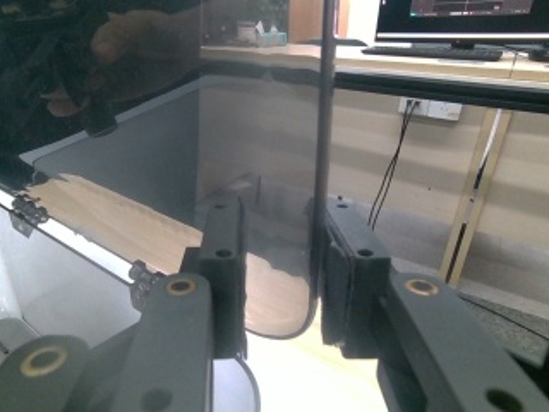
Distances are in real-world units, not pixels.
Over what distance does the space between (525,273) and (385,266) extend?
162.7 centimetres

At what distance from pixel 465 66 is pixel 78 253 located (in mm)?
1130

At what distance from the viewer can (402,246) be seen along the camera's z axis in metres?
1.57

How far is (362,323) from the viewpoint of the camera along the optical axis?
81 millimetres

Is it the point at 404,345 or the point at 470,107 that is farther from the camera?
the point at 470,107

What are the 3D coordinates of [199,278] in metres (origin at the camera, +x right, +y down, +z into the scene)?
(-0.015, 0.014, 0.072)

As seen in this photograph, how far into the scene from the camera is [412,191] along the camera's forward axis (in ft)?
4.20

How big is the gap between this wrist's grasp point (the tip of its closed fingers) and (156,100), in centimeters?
6.3

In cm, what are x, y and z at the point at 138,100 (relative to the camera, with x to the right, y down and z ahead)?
(-5.2, -4.0, 13.8)

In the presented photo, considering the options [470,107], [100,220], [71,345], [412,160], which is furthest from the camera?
[412,160]

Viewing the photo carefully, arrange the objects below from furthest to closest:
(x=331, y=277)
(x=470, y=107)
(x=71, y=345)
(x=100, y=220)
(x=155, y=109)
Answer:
1. (x=470, y=107)
2. (x=100, y=220)
3. (x=155, y=109)
4. (x=331, y=277)
5. (x=71, y=345)

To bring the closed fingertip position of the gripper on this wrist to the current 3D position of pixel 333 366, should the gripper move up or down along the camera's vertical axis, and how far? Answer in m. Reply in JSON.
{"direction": "down", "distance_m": 0.092}

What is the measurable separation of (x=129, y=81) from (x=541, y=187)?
125.6 centimetres

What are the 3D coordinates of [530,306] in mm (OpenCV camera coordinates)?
(848, 334, 1304)

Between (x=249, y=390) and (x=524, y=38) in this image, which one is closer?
(x=249, y=390)

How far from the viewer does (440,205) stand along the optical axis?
4.133 feet

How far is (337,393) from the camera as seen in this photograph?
0.21 m

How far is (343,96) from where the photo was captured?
1.27 m

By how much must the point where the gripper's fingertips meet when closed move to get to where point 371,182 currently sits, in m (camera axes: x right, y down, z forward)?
(0.336, -0.088, 1.223)

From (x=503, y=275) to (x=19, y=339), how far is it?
155.5 cm

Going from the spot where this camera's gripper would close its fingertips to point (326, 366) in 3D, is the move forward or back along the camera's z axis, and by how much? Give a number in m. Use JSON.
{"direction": "forward", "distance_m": 0.117}

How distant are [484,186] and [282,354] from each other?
114.1cm

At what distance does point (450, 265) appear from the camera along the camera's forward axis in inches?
52.88

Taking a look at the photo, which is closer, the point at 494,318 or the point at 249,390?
the point at 249,390

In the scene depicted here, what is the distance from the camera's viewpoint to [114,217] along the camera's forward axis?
0.17 meters

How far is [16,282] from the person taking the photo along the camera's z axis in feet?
0.75

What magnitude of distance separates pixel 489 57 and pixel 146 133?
135.0 cm
